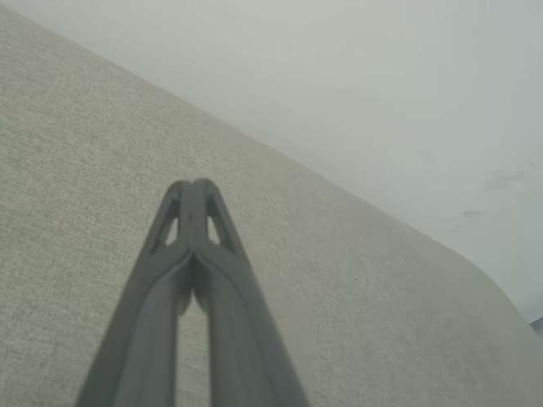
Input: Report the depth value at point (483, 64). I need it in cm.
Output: 69.6 cm
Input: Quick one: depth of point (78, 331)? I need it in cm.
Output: 18.8 cm
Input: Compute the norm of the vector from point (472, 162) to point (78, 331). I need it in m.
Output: 0.818 m
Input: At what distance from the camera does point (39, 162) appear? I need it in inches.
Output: 9.2 in
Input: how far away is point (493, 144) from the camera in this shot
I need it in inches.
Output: 32.0 in
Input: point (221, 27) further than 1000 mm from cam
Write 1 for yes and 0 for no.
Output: 0
